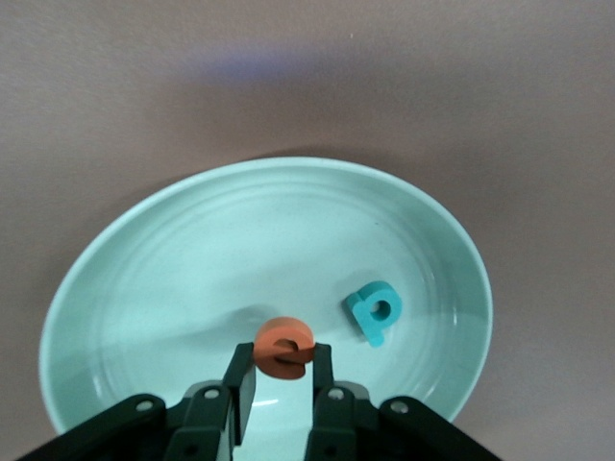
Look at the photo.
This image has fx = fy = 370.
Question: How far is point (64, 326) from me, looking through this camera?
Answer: Around 0.143 meters.

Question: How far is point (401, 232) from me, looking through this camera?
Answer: Around 0.171 meters.

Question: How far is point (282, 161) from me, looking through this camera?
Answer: Around 0.133 meters.

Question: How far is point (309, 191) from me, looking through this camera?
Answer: Around 0.154 meters.

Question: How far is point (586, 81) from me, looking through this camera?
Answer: Around 0.167 meters.

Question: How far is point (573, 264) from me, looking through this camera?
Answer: Around 0.207 meters.

